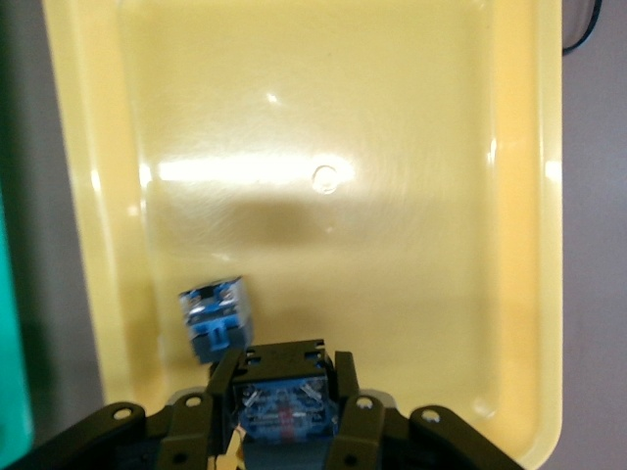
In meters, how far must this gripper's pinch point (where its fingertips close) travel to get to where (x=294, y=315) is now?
0.075

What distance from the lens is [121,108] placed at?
8.15 inches

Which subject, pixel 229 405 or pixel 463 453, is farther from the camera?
pixel 229 405

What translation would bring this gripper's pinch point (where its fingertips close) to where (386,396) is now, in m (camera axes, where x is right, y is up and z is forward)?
(0.045, -0.018, 0.020)

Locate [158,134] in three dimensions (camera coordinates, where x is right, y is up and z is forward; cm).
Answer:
(-9.1, 5.9, 21.7)

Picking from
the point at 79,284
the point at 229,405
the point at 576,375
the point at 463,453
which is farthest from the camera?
the point at 576,375

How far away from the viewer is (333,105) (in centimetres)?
22.6

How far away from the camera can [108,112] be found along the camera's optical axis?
0.198 meters

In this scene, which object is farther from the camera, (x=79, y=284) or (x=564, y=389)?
(x=564, y=389)

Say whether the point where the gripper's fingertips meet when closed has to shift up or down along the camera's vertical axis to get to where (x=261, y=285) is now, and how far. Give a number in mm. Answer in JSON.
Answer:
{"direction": "up", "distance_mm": 30}

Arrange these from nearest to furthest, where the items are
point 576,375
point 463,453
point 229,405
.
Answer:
point 463,453, point 229,405, point 576,375

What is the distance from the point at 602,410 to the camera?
0.872 ft

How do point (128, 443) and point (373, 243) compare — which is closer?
point (128, 443)

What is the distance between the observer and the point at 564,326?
0.841ft

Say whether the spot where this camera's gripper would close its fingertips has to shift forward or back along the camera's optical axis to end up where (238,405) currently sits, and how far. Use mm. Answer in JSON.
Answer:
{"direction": "back", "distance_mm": 27}

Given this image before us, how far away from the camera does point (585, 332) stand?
0.847 ft

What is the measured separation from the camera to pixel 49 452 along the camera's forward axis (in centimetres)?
9.5

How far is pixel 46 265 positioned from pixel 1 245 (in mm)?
28

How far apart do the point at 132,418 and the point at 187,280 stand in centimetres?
12.6

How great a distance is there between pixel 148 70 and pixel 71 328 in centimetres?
15.9

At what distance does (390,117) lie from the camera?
0.754ft

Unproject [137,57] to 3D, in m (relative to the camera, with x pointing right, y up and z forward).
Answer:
(-0.100, 0.101, 0.211)

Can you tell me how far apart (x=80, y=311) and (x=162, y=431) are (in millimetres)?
149

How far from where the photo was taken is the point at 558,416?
0.233 metres

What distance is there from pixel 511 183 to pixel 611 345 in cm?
14.1

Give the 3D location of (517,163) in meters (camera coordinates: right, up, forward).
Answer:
(0.122, 0.044, 0.227)

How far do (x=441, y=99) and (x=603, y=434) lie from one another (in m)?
0.261
